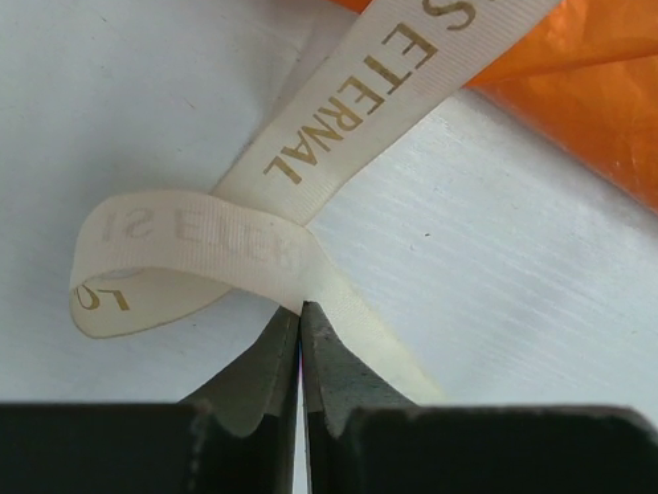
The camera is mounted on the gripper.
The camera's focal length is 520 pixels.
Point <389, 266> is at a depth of 6.2 inches.
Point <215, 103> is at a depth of 5.1 inches.
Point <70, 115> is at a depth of 5.0 inches.
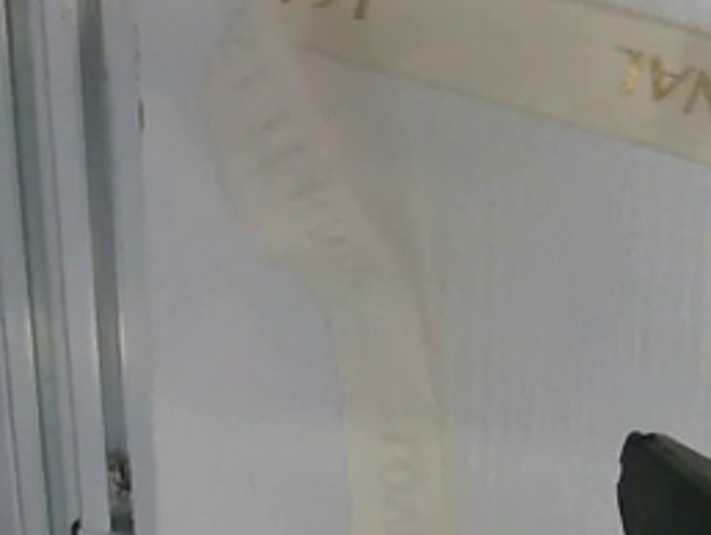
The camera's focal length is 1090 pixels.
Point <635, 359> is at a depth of 9.8 inches.
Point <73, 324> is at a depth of 11.9 inches.
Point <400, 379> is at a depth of 10.4 inches.
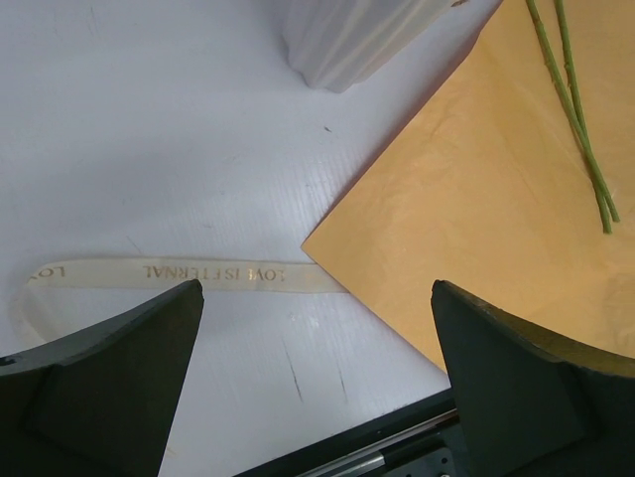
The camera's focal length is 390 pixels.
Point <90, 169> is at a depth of 11.3 inches.
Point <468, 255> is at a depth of 14.1 inches.
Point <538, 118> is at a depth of 14.5 inches.
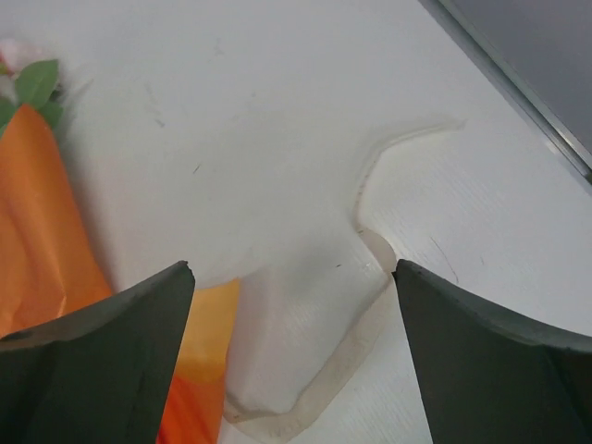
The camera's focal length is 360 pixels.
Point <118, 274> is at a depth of 14.5 inches.
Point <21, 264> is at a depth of 12.7 inches.
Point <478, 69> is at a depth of 14.0 inches.
